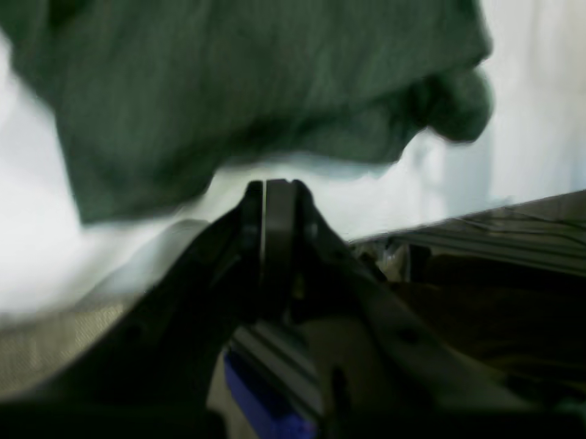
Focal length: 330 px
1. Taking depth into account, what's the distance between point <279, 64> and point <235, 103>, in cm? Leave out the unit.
2.2
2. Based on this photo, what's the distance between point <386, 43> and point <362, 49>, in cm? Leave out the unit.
1.1
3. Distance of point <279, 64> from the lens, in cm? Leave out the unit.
12.6
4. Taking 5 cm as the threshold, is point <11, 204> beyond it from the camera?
Yes.
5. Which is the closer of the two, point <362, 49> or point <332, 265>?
point <332, 265>
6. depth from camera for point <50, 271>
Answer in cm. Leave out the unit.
12.0
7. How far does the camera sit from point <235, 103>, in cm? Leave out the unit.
12.5
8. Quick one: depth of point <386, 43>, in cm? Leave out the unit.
13.9
